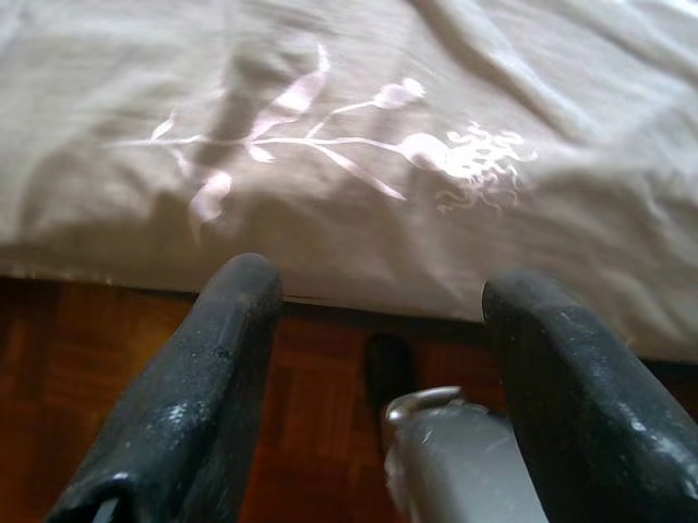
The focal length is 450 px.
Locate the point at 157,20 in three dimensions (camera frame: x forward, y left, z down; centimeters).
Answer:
(24.2, 10.8, -13.3)

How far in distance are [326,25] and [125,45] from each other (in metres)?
0.113

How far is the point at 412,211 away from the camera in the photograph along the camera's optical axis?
234 mm

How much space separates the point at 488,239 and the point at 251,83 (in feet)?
0.499

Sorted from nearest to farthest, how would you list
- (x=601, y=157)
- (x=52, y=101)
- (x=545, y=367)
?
(x=545, y=367)
(x=601, y=157)
(x=52, y=101)

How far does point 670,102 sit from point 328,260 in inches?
7.69

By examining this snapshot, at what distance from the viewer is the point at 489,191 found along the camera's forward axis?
0.739ft

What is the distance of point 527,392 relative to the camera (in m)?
0.081

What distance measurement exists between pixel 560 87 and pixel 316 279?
170mm

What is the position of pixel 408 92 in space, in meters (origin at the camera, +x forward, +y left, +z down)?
(0.226, -0.030, -0.087)

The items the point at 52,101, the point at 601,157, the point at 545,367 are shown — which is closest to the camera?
the point at 545,367

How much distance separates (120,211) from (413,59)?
0.184 m

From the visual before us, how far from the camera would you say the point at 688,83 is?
21.8cm

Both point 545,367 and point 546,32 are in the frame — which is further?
point 546,32

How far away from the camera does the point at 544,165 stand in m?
0.219

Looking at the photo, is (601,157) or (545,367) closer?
(545,367)

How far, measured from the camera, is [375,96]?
8.93 inches

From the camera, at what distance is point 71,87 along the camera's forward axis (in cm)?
24.4

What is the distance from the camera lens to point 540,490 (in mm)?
77

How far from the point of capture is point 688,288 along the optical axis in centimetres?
23.8

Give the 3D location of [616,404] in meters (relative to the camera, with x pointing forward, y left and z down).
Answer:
(0.057, -0.035, 0.019)

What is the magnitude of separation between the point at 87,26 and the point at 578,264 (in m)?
0.306

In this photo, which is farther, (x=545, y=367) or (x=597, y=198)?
(x=597, y=198)
